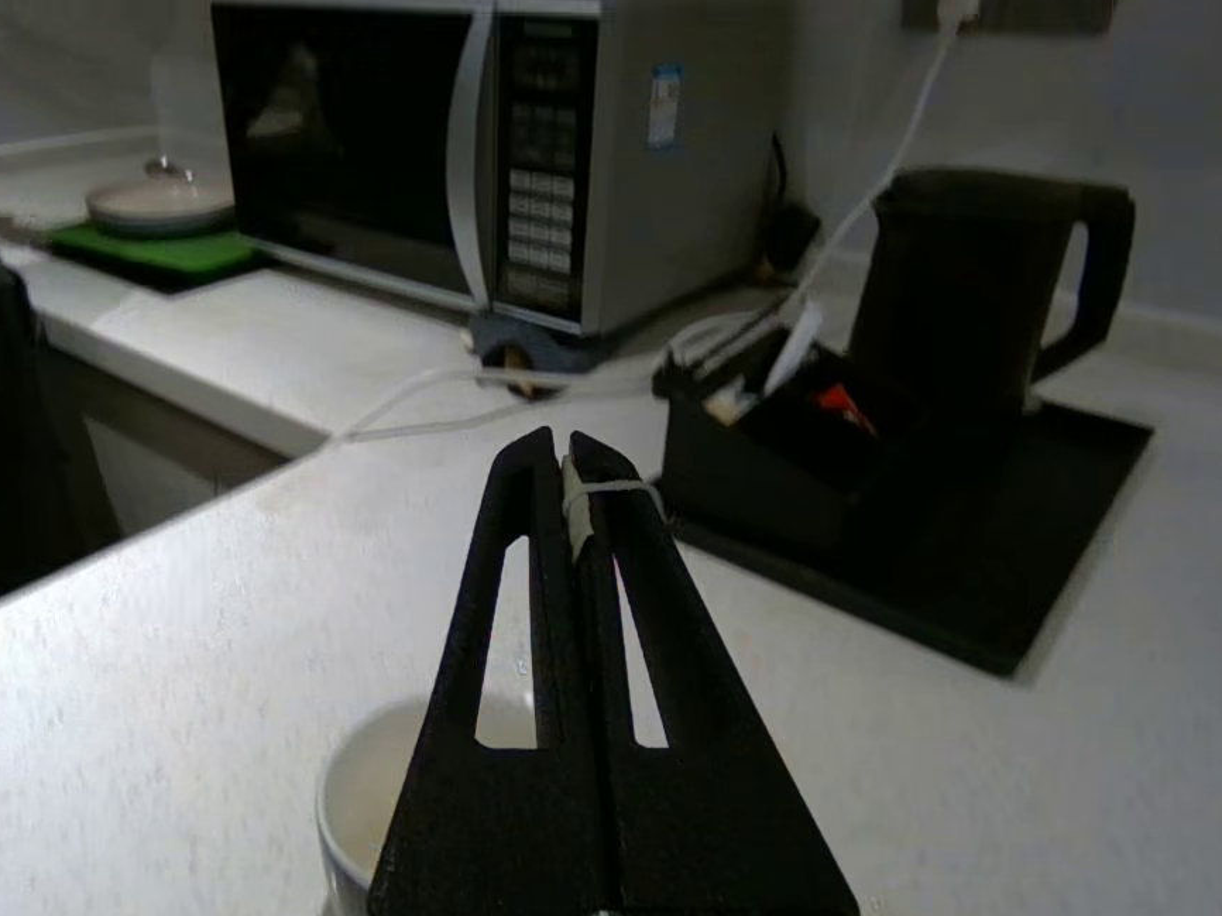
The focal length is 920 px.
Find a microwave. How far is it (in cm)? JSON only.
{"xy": [503, 144], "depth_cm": 75.3}
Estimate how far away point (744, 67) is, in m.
0.84
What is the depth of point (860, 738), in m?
0.44
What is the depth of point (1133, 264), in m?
0.82
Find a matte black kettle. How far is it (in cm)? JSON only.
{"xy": [972, 226], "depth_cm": 57.6}
